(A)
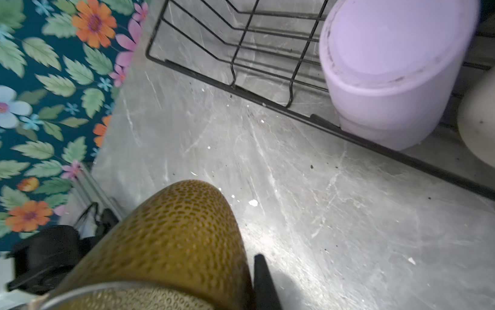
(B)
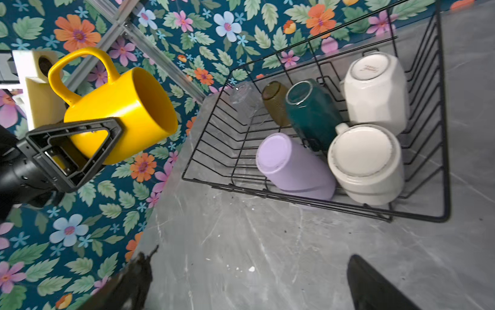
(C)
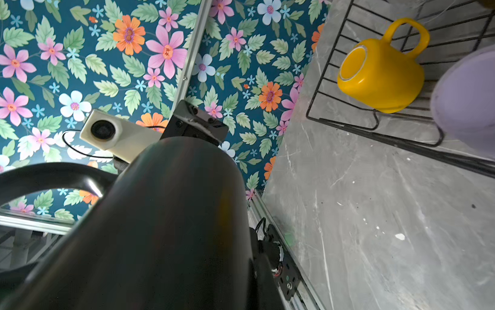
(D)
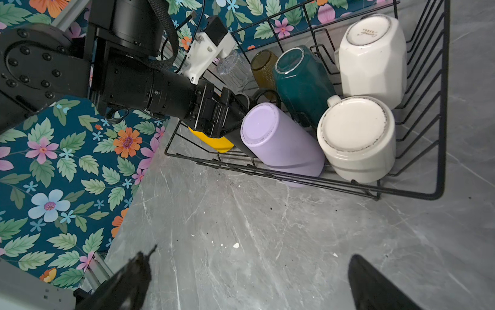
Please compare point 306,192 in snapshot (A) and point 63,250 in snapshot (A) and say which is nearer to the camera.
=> Point 306,192 in snapshot (A)
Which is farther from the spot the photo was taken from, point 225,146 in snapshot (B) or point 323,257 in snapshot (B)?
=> Point 225,146 in snapshot (B)
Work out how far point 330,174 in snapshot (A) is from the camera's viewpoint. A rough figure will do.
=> 243 millimeters
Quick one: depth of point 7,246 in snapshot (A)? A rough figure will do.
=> 552 millimeters
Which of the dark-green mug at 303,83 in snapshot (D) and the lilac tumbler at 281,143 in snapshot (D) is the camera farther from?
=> The dark-green mug
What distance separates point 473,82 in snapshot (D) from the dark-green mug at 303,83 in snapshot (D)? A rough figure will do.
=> 229 millimeters
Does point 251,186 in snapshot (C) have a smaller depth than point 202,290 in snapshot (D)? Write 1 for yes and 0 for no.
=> 0
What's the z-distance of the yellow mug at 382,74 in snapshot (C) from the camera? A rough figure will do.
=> 282 millimeters
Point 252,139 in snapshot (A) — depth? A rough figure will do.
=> 303 millimeters
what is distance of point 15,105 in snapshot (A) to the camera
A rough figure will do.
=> 462 millimeters
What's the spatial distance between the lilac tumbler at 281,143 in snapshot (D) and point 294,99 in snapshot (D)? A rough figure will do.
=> 96 millimeters
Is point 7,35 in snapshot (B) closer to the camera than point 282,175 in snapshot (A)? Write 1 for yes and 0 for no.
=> 0
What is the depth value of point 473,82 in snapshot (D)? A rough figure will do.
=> 277 millimeters
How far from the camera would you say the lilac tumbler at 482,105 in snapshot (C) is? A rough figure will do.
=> 135 millimeters
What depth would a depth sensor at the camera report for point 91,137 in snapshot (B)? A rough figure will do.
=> 219 millimeters
